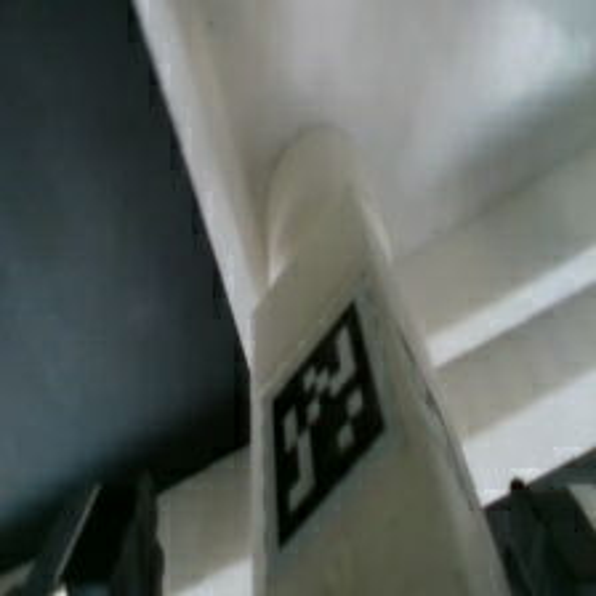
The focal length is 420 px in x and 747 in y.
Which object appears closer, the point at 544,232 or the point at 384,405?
the point at 384,405

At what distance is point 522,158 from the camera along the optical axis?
0.138 meters

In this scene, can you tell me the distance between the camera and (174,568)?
0.149 metres

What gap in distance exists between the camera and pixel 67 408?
0.489ft

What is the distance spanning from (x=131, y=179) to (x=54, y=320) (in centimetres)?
4.0

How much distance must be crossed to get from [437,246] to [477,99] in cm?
2.8

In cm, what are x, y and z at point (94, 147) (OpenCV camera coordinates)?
(-6.0, -2.4, 12.2)

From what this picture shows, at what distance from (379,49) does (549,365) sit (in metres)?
0.083

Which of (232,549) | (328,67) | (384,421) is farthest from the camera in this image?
(232,549)

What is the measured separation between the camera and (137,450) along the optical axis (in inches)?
6.24

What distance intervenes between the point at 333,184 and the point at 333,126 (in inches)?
0.74

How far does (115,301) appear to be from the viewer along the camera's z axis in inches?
5.44

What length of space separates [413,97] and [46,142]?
0.107 meters

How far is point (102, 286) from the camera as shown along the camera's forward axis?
0.136 metres

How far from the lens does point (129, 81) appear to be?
0.117m

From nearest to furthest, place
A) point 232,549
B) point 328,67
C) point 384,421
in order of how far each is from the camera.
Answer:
point 384,421, point 328,67, point 232,549

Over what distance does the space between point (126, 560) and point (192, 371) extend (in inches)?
3.06

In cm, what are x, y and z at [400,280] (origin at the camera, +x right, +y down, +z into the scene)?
(3.3, -0.2, 14.1)

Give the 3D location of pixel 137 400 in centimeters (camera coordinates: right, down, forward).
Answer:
(-5.9, 2.2, 15.1)

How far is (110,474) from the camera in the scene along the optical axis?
0.161 m

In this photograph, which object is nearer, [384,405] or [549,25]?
[384,405]

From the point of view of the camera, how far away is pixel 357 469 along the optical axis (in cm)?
6.4
